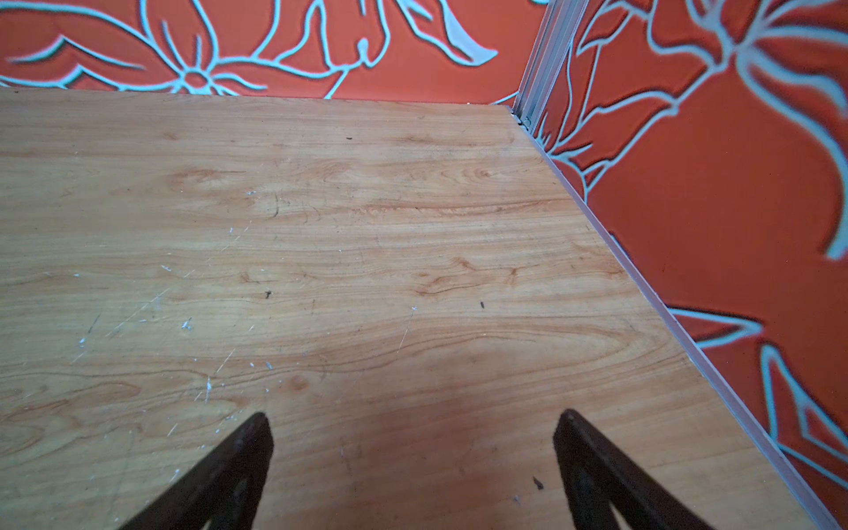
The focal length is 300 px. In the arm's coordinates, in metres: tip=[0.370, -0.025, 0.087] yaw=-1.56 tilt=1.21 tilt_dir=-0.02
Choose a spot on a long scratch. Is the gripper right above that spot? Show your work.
Long scratch: pixel (110, 334)
Going straight down, the gripper lands at: (398, 470)
Offset right in the image ~ -0.170 m
Offset up in the image ~ 0.061 m
Image right, in the arm's axes = (cos(yaw), sin(yaw)) = (cos(-1.56), sin(-1.56)) = (0.011, -1.000)
Image up, in the arm's axes = (-sin(yaw), cos(yaw)) = (1.000, 0.011)
Move = offset right * image right + offset up * image up = -0.170 * (0.011, -1.000) + 0.061 * (1.000, 0.011) = (0.059, 0.171) m
Goal = tip + move = (0.370, -0.025) + (0.059, 0.171) = (0.429, 0.146) m
Length of the move = sqrt(0.059**2 + 0.171**2) = 0.181 m
Lined up (within 0.02 m)? 0.181 >= 0.02, so no
